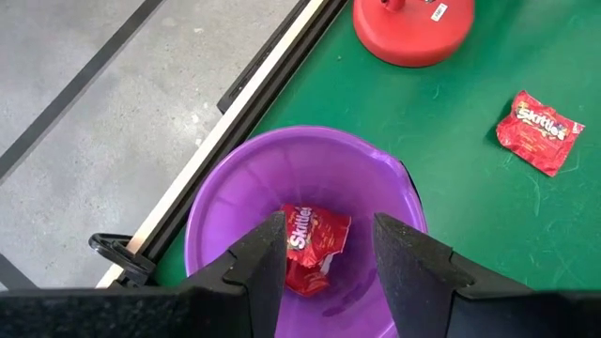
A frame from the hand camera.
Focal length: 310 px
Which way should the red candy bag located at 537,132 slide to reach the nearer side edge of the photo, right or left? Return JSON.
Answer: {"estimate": "right"}
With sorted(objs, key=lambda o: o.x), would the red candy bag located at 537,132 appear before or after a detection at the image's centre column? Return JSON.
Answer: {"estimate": "after"}
